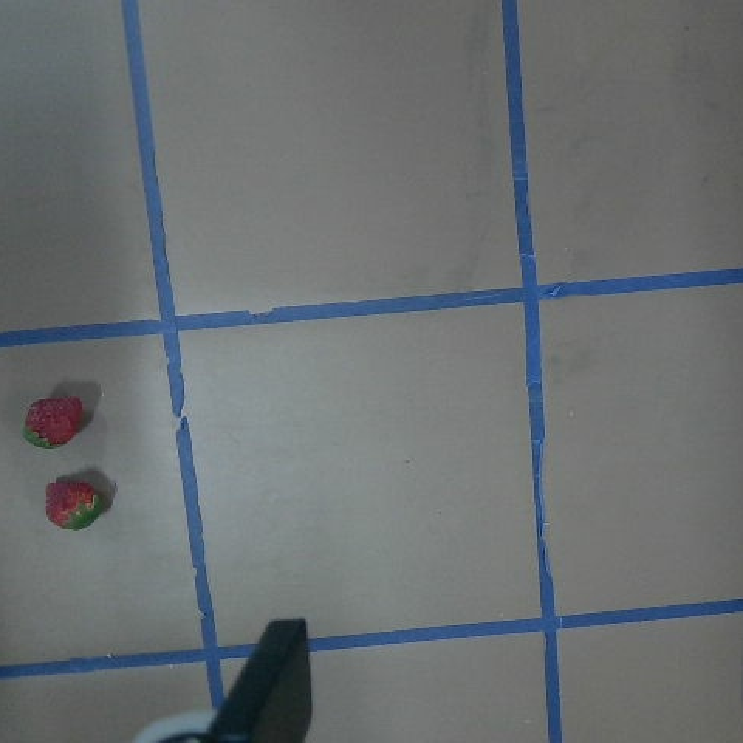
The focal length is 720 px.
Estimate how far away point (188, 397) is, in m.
0.489
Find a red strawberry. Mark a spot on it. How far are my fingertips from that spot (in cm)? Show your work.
Where the fingertips would meet: pixel (522, 632), depth ≈ 16.0 cm
Red strawberry: pixel (51, 426), depth ≈ 46.1 cm
Forward = object depth - fingertip depth = 46.1 - 16.0 = 30.1 cm
Right of the fingertips ≈ -28.0 cm
Down from the fingertips ≈ -2.4 cm
Total distance = √(forward² + right² + down²) = √(30.1² + (-28.0)² + (-2.4)²) = 41.2 cm
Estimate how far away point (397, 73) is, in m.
0.465
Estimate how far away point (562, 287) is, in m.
0.487
